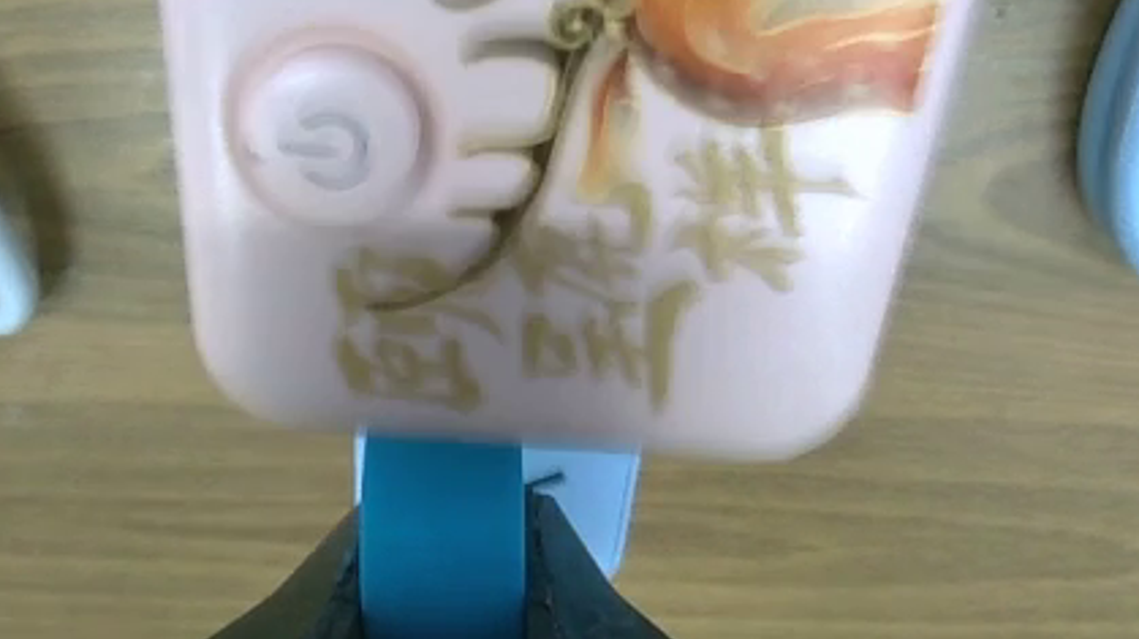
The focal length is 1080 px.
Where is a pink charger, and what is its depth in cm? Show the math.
Location: (564, 31)
Opposite edges: (172, 92), (950, 92)
Span in pixels = 950 - 172 = 778 px
Physical span ≈ 5.2 cm
Distance = focal length × physical span / span in pixels = 1080 × 5.2 / 778 = 7.2 cm
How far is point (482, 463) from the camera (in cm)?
11.1
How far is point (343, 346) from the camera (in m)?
0.083
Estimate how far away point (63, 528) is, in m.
0.213
